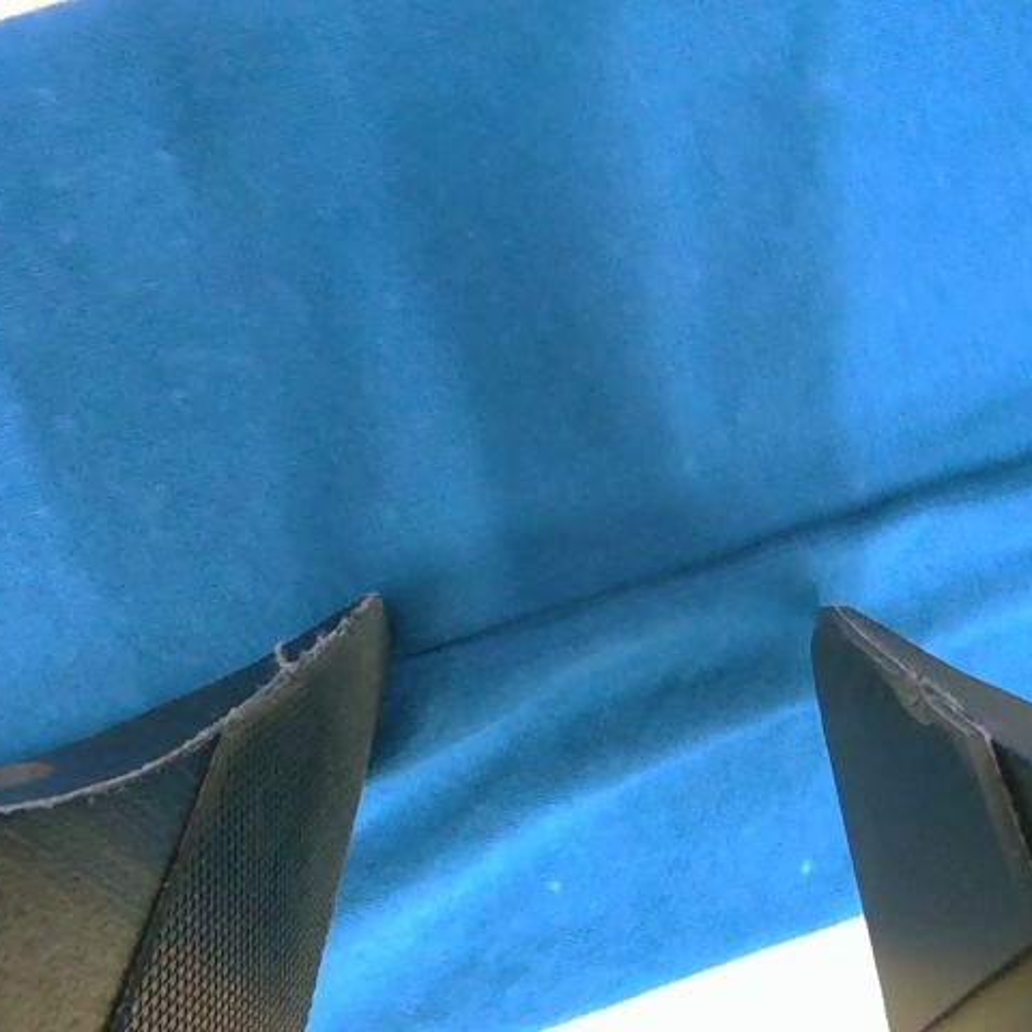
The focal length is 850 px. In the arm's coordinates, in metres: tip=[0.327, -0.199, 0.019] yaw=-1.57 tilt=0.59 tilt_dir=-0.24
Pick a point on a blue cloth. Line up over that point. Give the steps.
Blue cloth: pixel (624, 323)
Where the gripper would land: (602, 613)
Gap right in the picture: about 0.005 m
Gap up in the picture: about 0.051 m
Picture right, in the arm's axes = (cos(yaw), sin(yaw)) = (cos(-1.57), sin(-1.57)) = (0.001, -1.000)
Picture up, in the arm's axes = (-sin(yaw), cos(yaw)) = (1.000, 0.001)
Move = gap right * picture right + gap up * picture up = 0.005 * (0.001, -1.000) + 0.051 * (1.000, 0.001) = (0.051, -0.005) m
Goal = tip + move = (0.327, -0.199) + (0.051, -0.005) = (0.378, -0.204) m
Distance to move = sqrt(0.051^2 + (-0.005)^2) = 0.051 m
Already lined up (within 0.02 m)? 0.051 >= 0.02, so no
